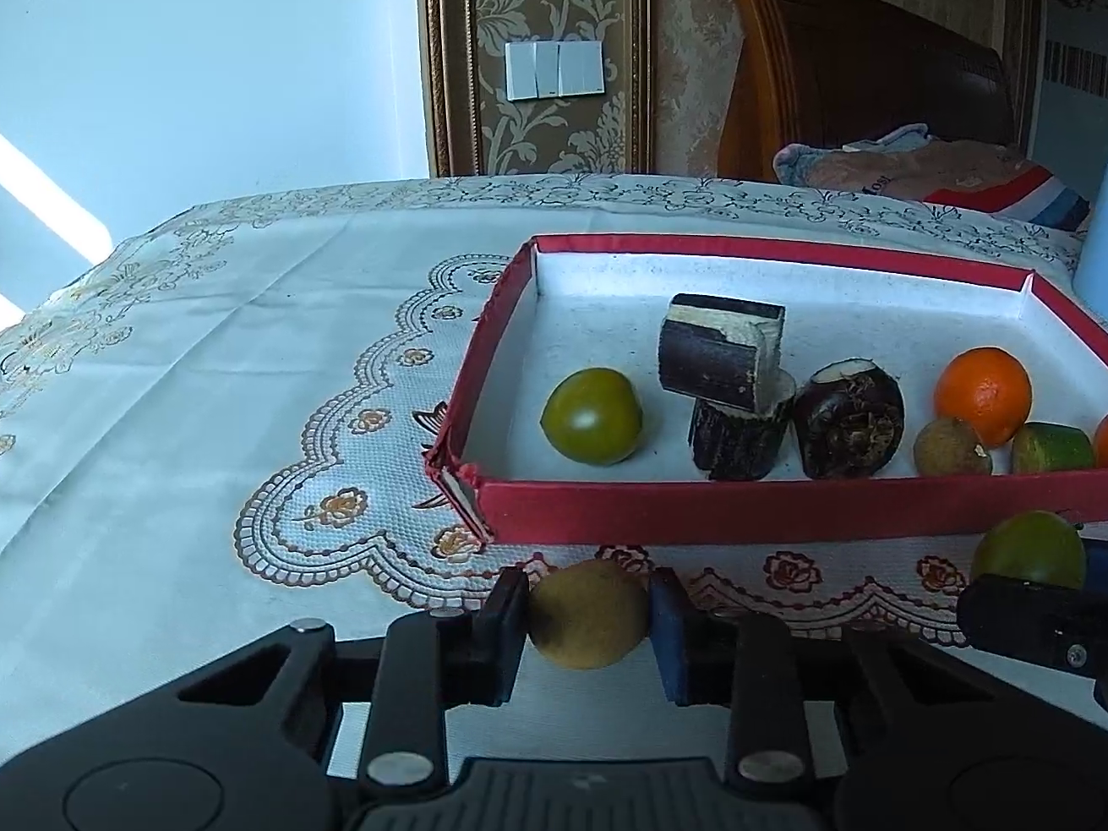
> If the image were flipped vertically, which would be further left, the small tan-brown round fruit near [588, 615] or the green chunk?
the small tan-brown round fruit
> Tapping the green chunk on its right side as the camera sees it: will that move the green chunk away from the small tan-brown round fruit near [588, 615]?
no
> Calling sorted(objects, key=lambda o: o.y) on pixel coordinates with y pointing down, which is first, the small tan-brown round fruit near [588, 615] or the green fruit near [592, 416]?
the green fruit
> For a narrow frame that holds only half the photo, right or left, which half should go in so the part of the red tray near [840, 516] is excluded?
left
